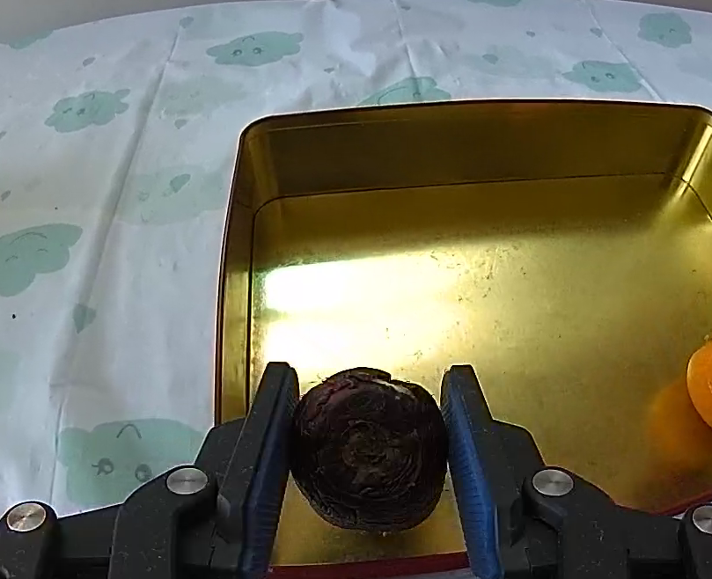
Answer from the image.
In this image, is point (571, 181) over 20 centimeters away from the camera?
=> Yes.
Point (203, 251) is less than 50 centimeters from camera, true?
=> Yes.
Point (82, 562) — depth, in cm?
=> Around 6.4 centimeters.
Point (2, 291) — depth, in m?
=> Around 0.227 meters.
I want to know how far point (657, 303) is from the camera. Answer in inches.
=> Around 8.5 inches.
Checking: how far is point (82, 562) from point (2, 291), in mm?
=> Around 215 millimeters.
